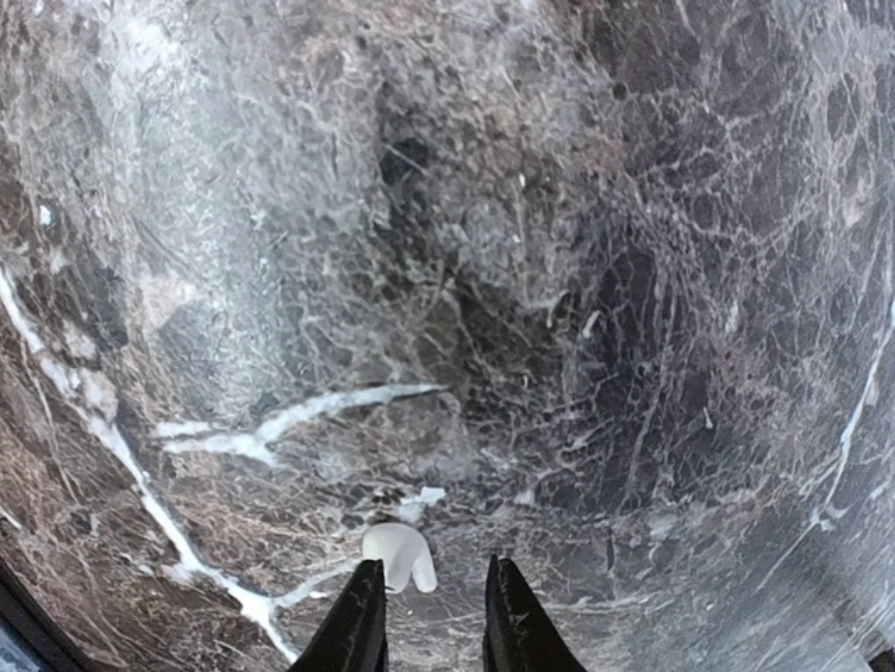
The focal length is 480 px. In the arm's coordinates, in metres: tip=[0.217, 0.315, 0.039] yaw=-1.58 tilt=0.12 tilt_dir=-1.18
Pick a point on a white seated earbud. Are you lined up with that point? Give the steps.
White seated earbud: pixel (396, 545)
Going straight down, the gripper lands at: (424, 502)
Gap right in the picture ≈ -0.008 m
Gap up in the picture ≈ -0.015 m
Picture right, in the arm's axes = (cos(yaw), sin(yaw)) = (cos(-1.58), sin(-1.58)) = (-0.009, -1.000)
Picture up, in the arm's axes = (-sin(yaw), cos(yaw)) = (1.000, -0.009)
Move = gap right * picture right + gap up * picture up = -0.008 * (-0.009, -1.000) + (-0.015) * (1.000, -0.009) = (-0.015, 0.008) m
Goal = tip + move = (0.217, 0.315) + (-0.015, 0.008) = (0.202, 0.323) m
Distance to move = sqrt((-0.015)^2 + 0.008^2) = 0.017 m
Lined up (within 0.02 m)? 0.017 < 0.02, so yes
